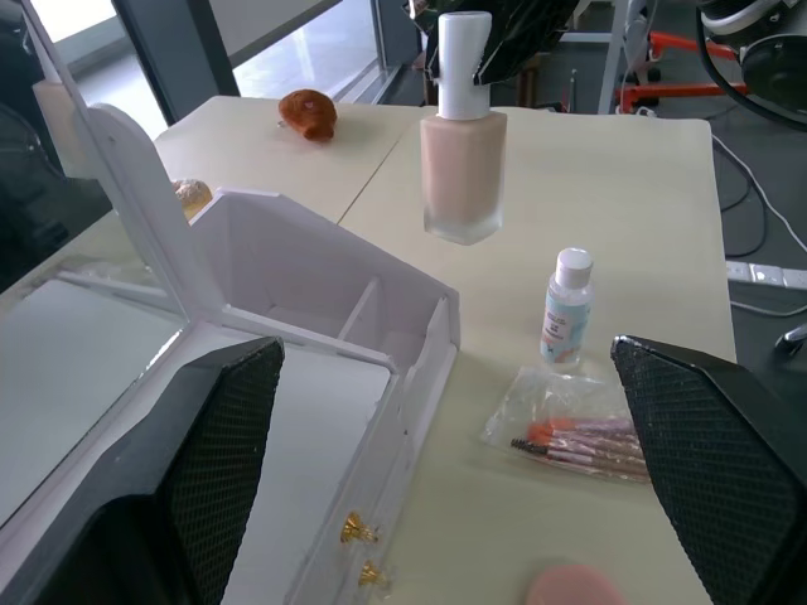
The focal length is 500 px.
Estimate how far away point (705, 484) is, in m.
0.072
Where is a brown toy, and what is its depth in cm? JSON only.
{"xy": [309, 111], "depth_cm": 68.5}
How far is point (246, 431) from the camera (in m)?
0.080
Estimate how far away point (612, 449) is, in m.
0.330
